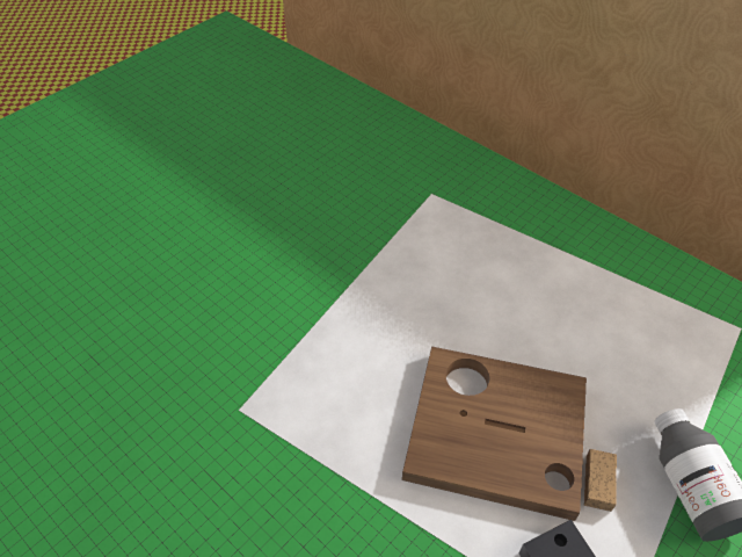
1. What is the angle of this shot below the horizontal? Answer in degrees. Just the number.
49
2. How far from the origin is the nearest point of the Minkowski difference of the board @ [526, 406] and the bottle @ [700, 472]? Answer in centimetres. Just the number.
6.6
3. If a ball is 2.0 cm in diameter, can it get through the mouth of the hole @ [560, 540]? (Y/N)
N
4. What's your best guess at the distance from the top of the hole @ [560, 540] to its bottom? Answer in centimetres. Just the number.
1.2
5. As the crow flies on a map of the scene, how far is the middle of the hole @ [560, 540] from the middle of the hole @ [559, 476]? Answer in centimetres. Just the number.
6.2
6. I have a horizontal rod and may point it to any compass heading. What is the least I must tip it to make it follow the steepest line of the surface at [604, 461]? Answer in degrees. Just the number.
0
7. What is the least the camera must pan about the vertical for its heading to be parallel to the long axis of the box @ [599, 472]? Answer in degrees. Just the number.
14
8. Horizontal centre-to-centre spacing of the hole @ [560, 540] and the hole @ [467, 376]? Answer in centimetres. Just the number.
18.3
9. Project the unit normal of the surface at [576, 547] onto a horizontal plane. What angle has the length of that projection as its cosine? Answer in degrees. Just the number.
90
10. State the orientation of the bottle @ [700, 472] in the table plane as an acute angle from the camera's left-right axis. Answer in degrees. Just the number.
78
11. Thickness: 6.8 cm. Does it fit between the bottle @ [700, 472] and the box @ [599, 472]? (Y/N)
N
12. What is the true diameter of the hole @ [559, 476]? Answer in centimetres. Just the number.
2.8
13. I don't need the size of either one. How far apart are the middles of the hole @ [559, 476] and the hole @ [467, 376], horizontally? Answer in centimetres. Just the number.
13.4
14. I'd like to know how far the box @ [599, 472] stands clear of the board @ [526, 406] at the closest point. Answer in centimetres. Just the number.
0.7
